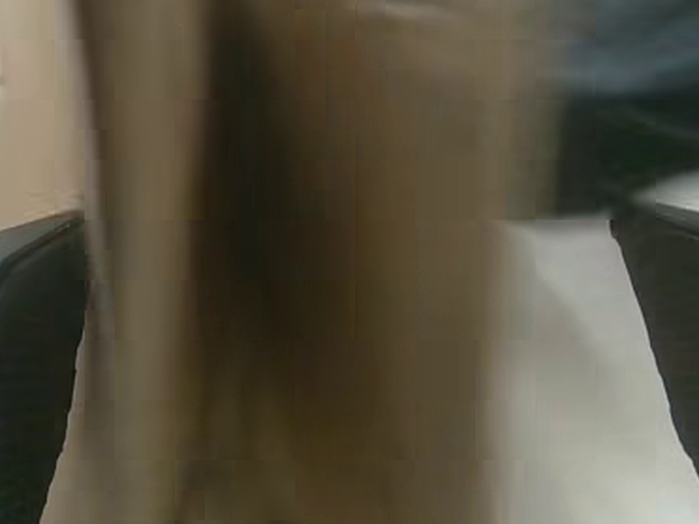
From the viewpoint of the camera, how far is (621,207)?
11.0 cm

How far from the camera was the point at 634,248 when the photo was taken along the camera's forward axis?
10.0 centimetres

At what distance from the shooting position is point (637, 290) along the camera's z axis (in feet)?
0.330

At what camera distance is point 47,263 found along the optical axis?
0.078m

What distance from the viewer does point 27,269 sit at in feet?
0.241

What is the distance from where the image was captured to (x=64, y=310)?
0.082 meters

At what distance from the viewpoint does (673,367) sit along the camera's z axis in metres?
0.092

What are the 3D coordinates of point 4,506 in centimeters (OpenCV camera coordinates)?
(-3.2, 2.3, 6.9)

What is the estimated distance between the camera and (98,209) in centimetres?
8.5

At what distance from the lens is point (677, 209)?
3.82 inches
